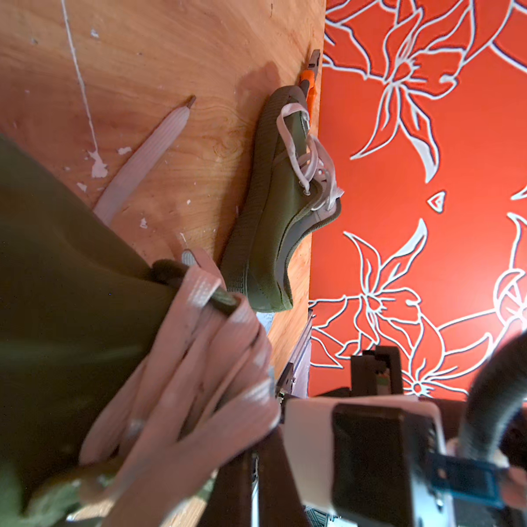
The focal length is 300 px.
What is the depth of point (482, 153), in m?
0.589
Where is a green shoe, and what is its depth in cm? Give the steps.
Pixel: (291, 203)
Edge pixels: (261, 311), (308, 132)
Size in the image = √((308 − 261)² + (311 − 132)²) = 185 px
Physical size ≈ 18.3 cm
Depth = focal length × physical size / size in the image = 300 × 18.3 / 185 = 29.7 cm
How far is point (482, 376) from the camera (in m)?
0.082
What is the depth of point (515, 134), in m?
0.562
